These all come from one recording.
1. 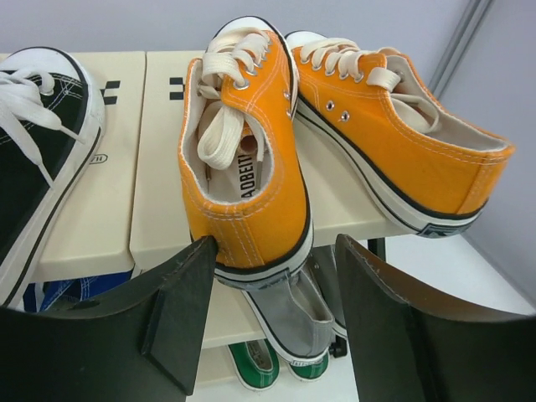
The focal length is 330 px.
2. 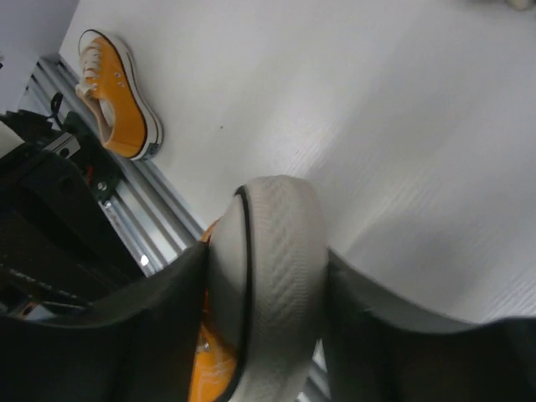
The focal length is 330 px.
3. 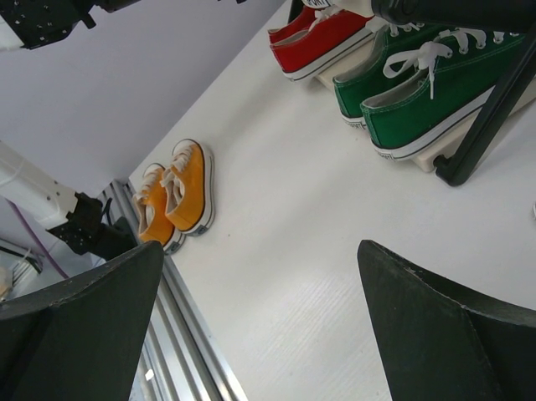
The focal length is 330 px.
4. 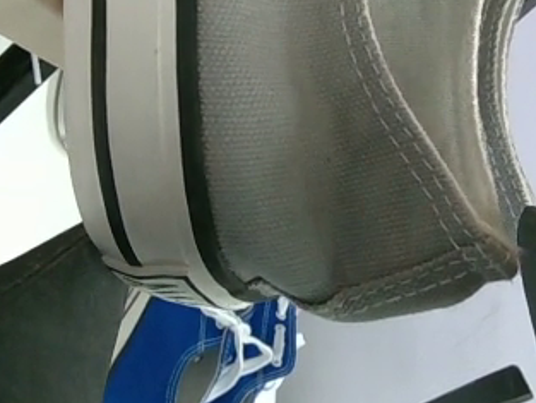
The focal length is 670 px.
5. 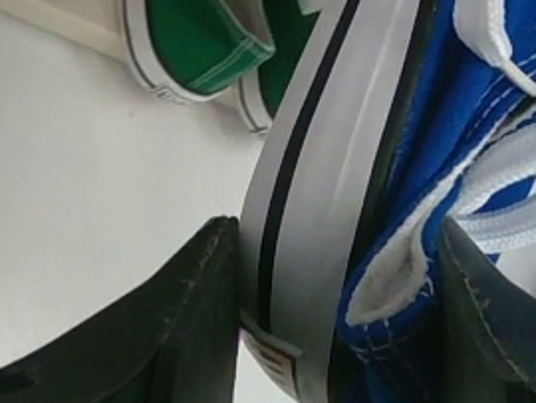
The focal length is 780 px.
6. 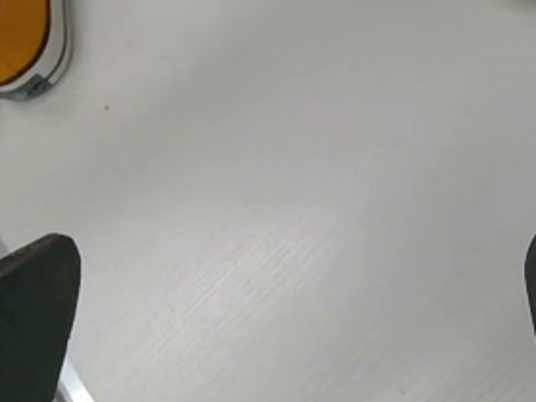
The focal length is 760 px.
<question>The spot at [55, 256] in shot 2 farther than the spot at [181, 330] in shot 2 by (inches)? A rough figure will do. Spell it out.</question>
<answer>Three inches</answer>
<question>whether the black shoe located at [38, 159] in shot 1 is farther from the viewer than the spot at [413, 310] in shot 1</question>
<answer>Yes</answer>
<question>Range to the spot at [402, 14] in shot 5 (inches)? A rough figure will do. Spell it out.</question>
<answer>Five inches</answer>
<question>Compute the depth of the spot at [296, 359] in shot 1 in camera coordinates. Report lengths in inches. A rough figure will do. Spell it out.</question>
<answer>Thirteen inches</answer>
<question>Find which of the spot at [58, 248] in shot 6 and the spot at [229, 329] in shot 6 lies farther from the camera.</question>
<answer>The spot at [229, 329] in shot 6</answer>
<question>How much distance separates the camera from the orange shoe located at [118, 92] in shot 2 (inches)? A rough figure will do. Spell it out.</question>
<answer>Seventeen inches</answer>
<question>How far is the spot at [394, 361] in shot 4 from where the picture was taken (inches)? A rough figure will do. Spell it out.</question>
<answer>Twenty-nine inches</answer>
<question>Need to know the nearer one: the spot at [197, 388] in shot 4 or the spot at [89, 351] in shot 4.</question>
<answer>The spot at [89, 351] in shot 4</answer>
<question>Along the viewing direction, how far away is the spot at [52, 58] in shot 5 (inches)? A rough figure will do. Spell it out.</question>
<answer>Seventeen inches</answer>
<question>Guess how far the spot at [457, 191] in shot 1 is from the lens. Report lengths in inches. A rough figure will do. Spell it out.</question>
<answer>Seven inches</answer>
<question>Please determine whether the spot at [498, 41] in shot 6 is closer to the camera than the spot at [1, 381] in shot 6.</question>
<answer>No</answer>
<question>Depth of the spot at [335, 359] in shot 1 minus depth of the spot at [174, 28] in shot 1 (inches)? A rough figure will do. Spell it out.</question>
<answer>Four inches</answer>
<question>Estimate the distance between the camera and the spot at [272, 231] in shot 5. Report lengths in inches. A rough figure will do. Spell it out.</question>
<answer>Five inches</answer>
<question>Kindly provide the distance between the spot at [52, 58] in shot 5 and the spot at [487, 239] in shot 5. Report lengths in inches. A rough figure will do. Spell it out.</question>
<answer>Thirteen inches</answer>
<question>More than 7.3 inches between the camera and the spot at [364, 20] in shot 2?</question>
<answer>Yes</answer>
